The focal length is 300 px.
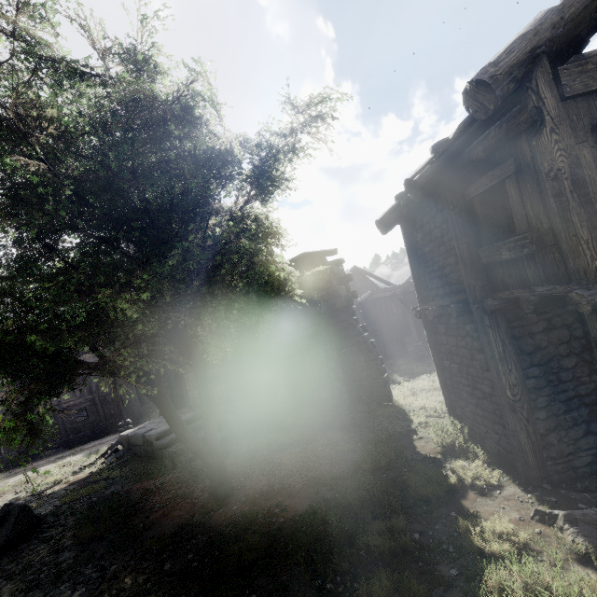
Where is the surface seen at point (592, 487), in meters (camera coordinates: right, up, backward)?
(5.22, -3.35, -5.29)

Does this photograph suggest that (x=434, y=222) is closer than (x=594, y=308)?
No

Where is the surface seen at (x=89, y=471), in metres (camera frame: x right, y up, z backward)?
(-8.83, -7.30, -12.59)

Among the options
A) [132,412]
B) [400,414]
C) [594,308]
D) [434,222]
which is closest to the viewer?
[594,308]

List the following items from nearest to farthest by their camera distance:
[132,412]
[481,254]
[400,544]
1. [400,544]
2. [481,254]
3. [132,412]

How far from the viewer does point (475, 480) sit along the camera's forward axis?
6.11 meters

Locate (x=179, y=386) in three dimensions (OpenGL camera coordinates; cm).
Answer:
(-645, -478, -1619)

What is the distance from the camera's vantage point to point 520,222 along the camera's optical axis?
4863 millimetres

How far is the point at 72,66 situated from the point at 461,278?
8.09m

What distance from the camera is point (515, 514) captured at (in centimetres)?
516

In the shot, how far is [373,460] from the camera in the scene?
26.2 ft

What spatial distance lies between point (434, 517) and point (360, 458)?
8.61 feet

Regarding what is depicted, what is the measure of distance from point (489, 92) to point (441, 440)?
25.3 ft

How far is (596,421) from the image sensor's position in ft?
19.1

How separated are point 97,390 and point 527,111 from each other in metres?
28.5

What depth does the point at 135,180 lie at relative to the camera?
5.96 m

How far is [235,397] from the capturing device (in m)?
13.2

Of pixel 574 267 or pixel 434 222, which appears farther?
pixel 434 222

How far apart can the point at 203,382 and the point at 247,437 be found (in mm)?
5437

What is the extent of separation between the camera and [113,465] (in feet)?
41.8

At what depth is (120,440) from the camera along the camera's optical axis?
1407 centimetres

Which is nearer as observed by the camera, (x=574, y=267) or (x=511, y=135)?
(x=574, y=267)

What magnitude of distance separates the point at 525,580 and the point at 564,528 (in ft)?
4.67
